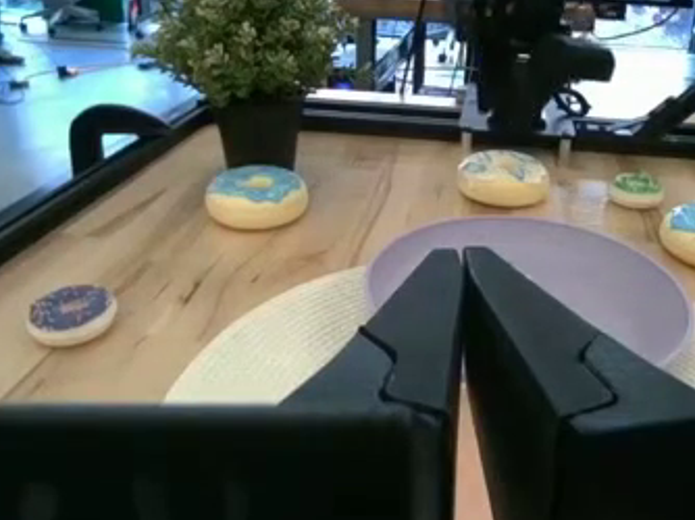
Question: pointing at the small purple donut seen at (x=73, y=304): required horizontal and vertical move
(Unit: cm)
Answer: 20.8 centimeters to the left and 15.8 centimeters down

Question: what move, relative to the hand itself, reaches the purple plate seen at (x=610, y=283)
(Unit: cm)
Answer: 12.8 centimeters to the right, 17.6 centimeters down and 30.5 centimeters forward

Question: The distance from the gripper fingertips to the small blue-iced donut seen at (x=259, y=192) is what, in cm?
Answer: 44.6 centimeters

Question: How far in front of the end effector tip, along its axis, is the small purple donut seen at (x=73, y=304), in cm?
Answer: 24.9 centimeters

